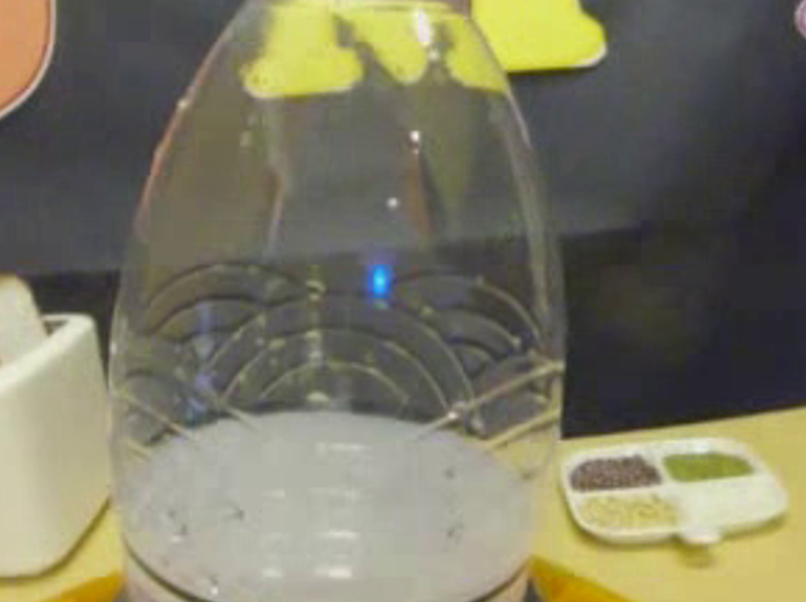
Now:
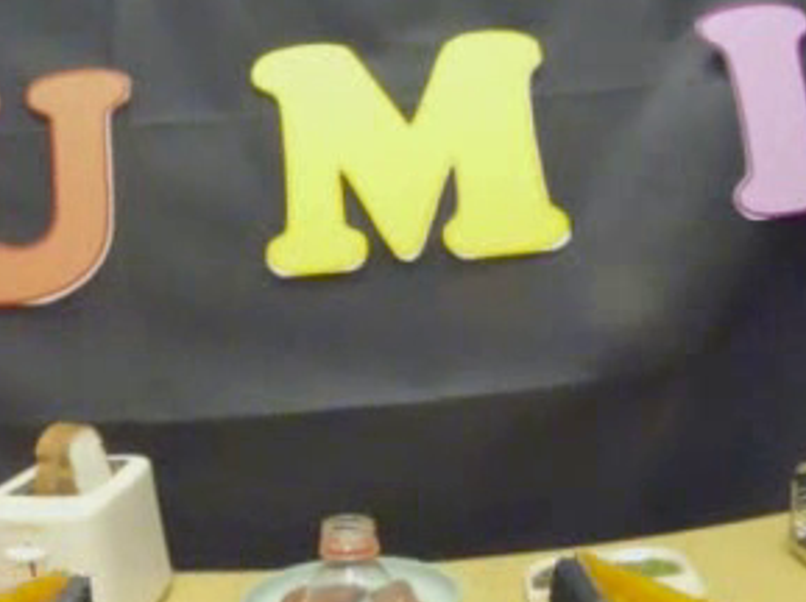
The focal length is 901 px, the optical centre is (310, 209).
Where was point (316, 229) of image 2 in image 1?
[301, 44]
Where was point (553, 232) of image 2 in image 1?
[586, 45]
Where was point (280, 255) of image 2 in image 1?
[258, 73]
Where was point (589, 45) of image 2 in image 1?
out of view
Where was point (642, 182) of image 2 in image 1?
out of view
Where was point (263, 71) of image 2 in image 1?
out of view
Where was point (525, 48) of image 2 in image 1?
out of view
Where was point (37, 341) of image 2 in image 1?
out of view
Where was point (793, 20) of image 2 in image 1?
out of view
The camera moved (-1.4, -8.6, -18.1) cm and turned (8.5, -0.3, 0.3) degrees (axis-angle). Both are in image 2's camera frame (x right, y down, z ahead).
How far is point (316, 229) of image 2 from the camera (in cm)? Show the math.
In image 1: (301, 44)
Lens distortion: too large to triangulate
Depth ≈ 102.9 cm
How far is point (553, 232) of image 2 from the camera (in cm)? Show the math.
In image 1: (586, 45)
Lens distortion: too large to triangulate
Depth ≈ 101.3 cm
